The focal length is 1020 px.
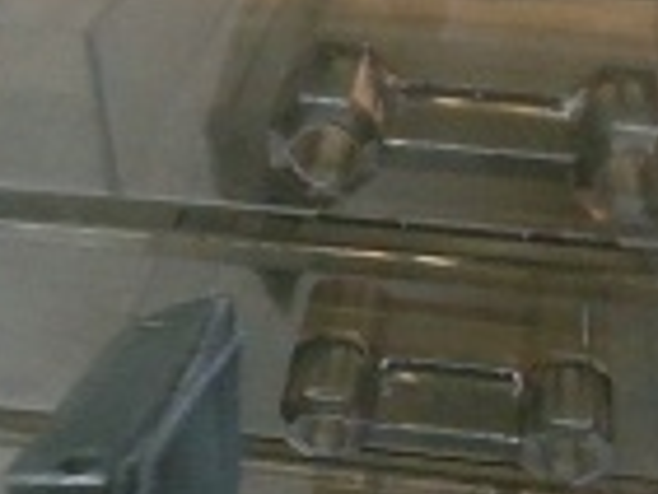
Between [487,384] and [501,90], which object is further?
[487,384]

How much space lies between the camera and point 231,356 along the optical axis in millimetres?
92

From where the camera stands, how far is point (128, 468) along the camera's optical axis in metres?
0.07

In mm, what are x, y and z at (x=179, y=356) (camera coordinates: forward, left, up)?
(84, 12, -9)

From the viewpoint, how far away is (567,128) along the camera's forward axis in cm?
8.8

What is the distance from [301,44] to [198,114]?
0.041 ft

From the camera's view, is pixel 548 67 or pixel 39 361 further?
pixel 39 361

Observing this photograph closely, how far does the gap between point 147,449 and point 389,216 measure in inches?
1.46

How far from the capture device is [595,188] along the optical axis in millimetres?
86

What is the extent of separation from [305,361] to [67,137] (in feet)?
0.11

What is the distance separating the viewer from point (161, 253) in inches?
3.76

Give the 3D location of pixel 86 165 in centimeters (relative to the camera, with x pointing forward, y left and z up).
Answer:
(10.3, 2.4, 0.8)

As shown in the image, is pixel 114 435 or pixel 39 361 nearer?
pixel 114 435

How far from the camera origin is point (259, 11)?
0.297ft

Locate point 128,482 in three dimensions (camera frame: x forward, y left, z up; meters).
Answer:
(0.068, 0.013, -0.016)

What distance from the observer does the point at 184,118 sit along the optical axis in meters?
0.10

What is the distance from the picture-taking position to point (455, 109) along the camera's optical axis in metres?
0.09

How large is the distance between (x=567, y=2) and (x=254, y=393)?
0.05 metres

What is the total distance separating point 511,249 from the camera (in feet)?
0.33
